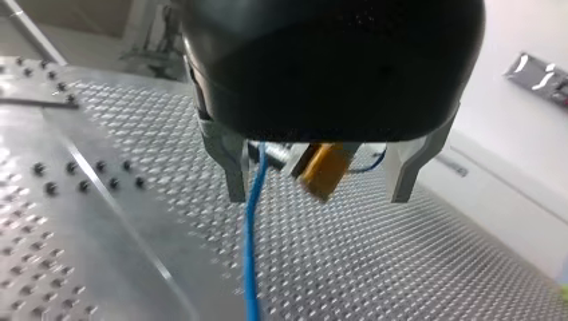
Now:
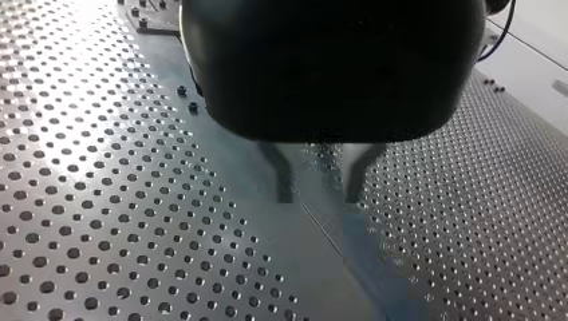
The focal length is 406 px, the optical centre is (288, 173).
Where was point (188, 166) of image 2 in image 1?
[31, 265]
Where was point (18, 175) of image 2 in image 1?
out of view
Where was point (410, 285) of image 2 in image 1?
out of view
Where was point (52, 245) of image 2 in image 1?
out of view
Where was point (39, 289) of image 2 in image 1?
out of view
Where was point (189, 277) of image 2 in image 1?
out of view
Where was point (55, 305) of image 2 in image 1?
out of view
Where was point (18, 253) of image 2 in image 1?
out of view
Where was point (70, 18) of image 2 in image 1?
out of view
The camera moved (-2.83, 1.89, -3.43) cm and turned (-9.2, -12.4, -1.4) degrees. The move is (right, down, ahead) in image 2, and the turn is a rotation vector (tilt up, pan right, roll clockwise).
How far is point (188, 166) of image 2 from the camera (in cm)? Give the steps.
In image 1: (31, 265)
Lens distortion: small
Corrected for the turn = (31, 265) rotated by (9.2, 12.4, 1.4) degrees = (143, 188)
Disparity in x = 143 − 188 = -45 px
Pixels from centre = 143 − 288 = -145 px
Depth = (focal length × move right − pixels from centre × move ahead) ÷ disparity = (406 × (-2.83) − (-145) × (-3.43)) ÷ (-45) = (-1148.98 − 497.35) ÷ (-45) = -1646.33 ÷ (-45) = 36.6 cm
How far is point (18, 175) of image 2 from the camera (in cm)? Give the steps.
In image 1: out of view, so can't triangulate
Estimated depth ≈ 30.7 cm
